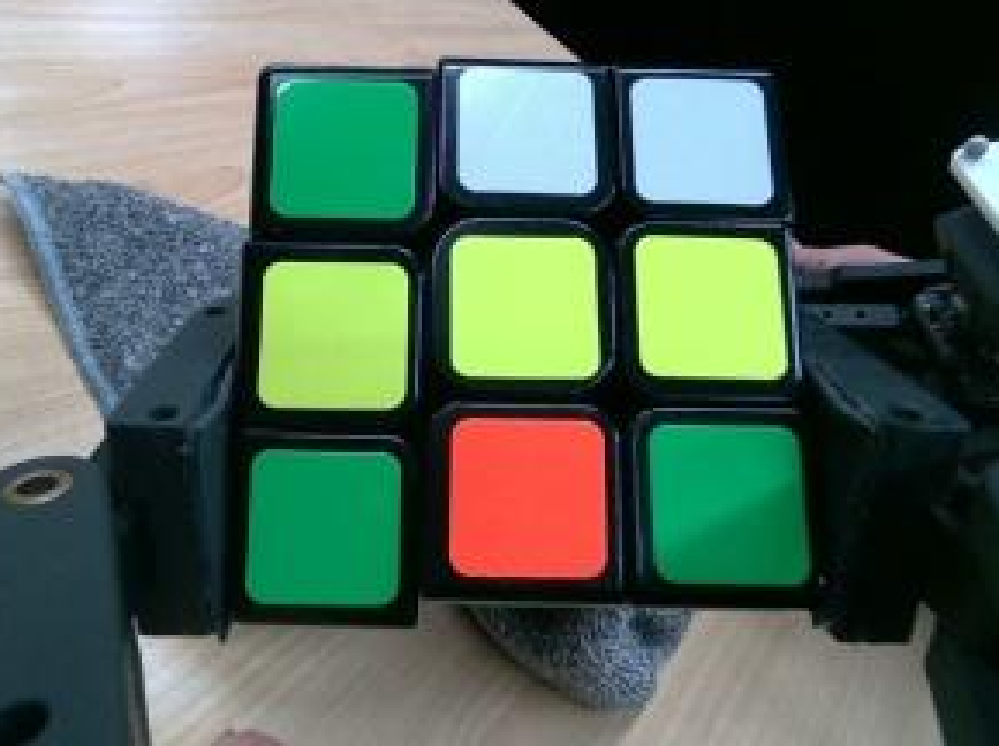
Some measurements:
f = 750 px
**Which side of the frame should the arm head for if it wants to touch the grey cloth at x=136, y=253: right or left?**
left

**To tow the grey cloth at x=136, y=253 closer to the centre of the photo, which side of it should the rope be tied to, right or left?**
right

